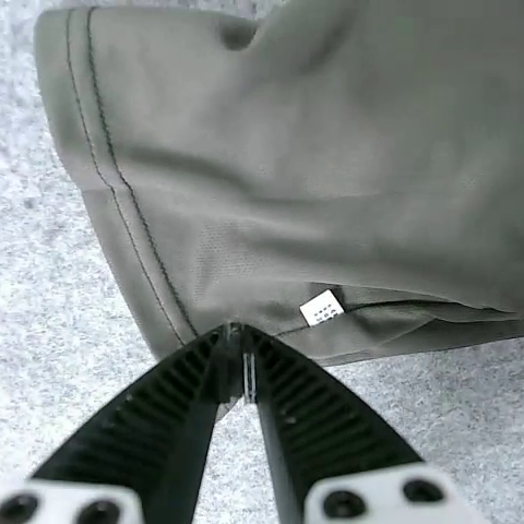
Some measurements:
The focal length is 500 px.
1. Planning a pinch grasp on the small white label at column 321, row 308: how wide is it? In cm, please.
1.5 centimetres
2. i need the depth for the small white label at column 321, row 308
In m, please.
0.202 metres
